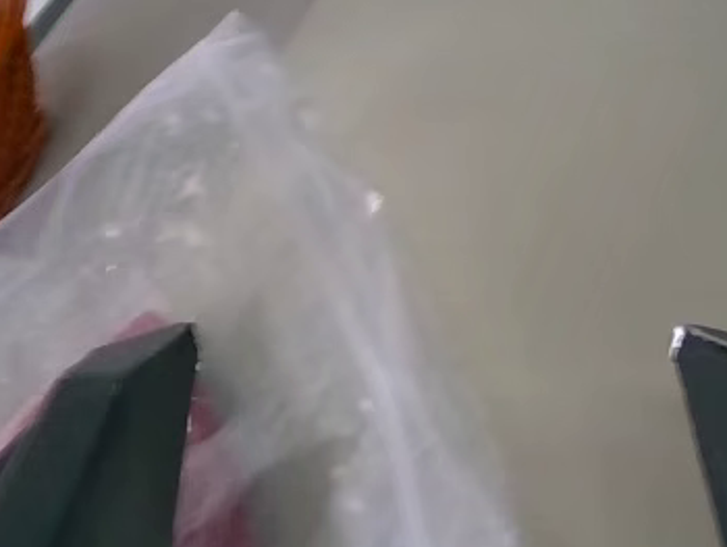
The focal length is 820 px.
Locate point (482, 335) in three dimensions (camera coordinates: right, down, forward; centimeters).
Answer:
(2.4, 1.3, 16.3)

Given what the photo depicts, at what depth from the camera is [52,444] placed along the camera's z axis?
0.231 feet

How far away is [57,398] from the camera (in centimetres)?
7.6

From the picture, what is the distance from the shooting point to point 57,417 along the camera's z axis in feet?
0.242

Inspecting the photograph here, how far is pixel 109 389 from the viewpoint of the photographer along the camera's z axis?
77 mm

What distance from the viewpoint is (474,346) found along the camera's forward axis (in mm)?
163

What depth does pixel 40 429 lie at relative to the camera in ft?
0.237

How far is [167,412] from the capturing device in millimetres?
91

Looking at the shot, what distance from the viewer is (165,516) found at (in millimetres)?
87

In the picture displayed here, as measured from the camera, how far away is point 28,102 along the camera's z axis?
45.9 cm
